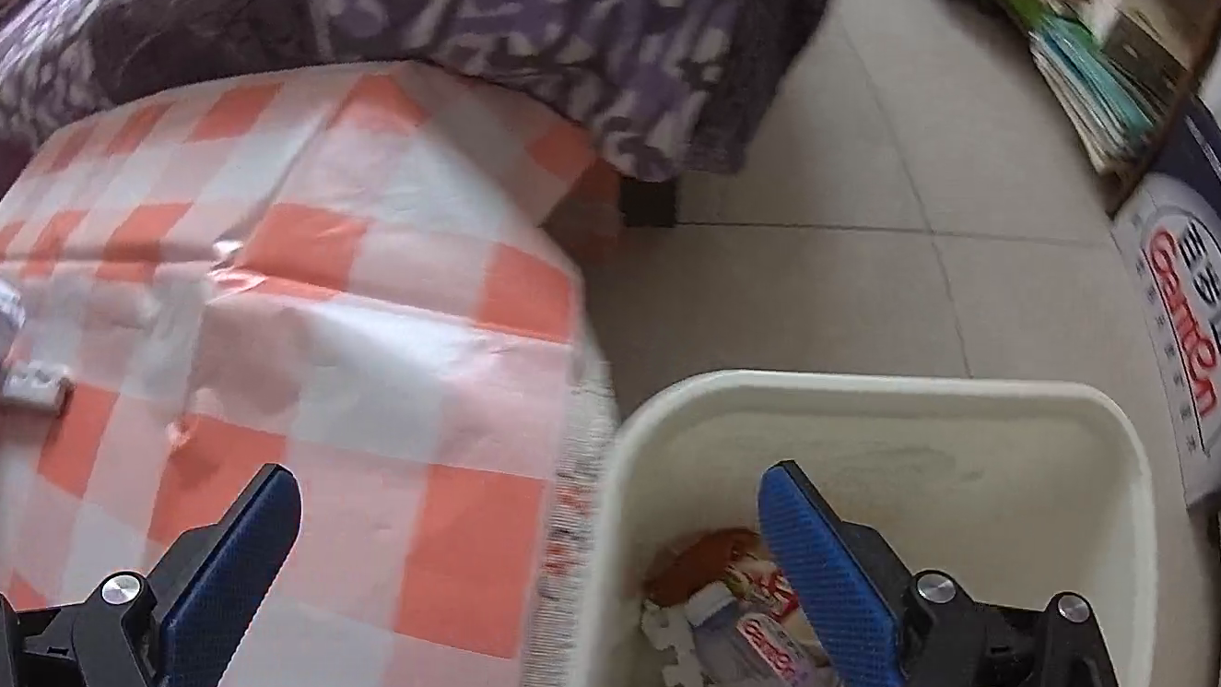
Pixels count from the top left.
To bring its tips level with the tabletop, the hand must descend 4.0 cm.
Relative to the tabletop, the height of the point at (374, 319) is 0.0 cm.
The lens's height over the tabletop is 16.8 cm.
